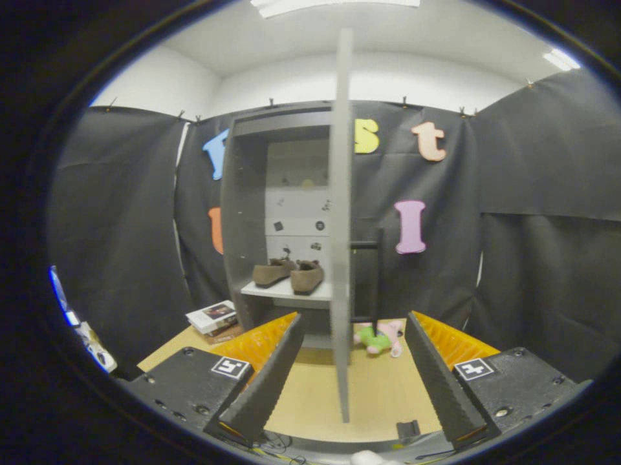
Relative to the camera, the point at 403,356 sits at a depth of 59.2 cm.
The vector from the table at 380,393 to the shoe cabinet at 244,212 has a length of 79.4 cm.
The depth at the table at 380,393 is 41.5 cm.
Of the shoe cabinet at 244,212 and the point at 364,101, the more remote from the camera is the point at 364,101.
Going straight from the point at 392,275 to the point at 189,270 covers 121.0 cm.
The distance from the point at 403,356 to the point at 204,210 is 132.8 cm.
As far as I can tell, the point at 249,117 is 58.6 cm from the camera.
